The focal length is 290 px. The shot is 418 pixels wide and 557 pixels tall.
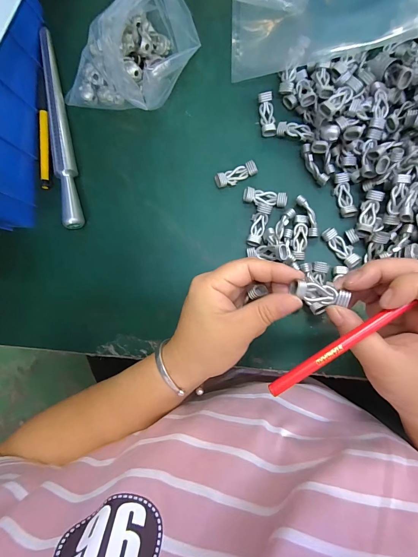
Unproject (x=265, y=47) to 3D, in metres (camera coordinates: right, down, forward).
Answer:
(0.061, -0.253, 0.318)

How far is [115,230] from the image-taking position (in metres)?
0.336

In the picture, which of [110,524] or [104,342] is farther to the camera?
[104,342]

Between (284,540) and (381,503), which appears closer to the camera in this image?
(284,540)

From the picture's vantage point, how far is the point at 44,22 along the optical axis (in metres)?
0.343

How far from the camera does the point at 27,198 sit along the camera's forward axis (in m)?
0.322

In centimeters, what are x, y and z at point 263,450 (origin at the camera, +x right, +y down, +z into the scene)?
(4.2, 13.1, 22.0)

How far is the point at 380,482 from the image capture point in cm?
19.7

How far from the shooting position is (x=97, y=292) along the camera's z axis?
1.112 feet

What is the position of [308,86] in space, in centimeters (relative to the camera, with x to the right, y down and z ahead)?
(10.5, -20.3, 30.7)

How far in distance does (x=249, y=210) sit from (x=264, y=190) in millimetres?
28

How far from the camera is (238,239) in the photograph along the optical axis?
12.33 inches

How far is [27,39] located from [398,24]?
396 mm

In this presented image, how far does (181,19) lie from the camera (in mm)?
267

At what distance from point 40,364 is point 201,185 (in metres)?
1.156

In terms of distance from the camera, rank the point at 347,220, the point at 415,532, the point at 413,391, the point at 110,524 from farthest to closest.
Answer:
the point at 347,220 → the point at 413,391 → the point at 415,532 → the point at 110,524

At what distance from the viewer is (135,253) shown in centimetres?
33.4

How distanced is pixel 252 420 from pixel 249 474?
0.045 m

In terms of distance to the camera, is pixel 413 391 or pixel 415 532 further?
pixel 413 391

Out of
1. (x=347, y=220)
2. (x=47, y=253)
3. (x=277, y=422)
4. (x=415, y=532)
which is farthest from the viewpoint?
(x=47, y=253)

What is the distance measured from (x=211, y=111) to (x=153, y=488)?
35.3 cm

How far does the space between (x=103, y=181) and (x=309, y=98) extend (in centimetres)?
23.8

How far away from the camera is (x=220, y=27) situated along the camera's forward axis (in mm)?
331
